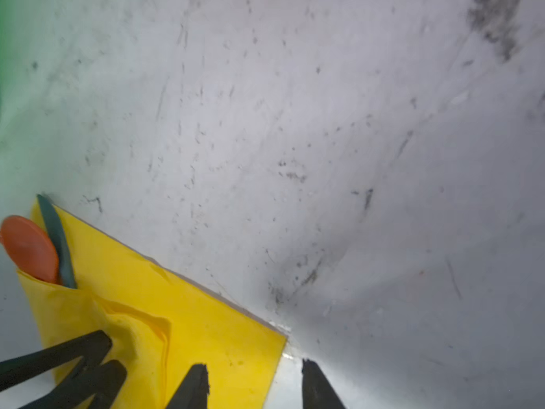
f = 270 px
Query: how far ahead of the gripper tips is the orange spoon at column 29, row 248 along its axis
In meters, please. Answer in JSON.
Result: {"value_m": 0.092}
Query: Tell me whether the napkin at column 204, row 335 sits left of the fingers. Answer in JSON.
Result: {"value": true}
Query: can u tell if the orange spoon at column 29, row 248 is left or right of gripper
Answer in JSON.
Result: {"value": "left"}
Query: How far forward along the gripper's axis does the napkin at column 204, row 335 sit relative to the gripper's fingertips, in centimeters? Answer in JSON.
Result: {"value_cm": 4.1}
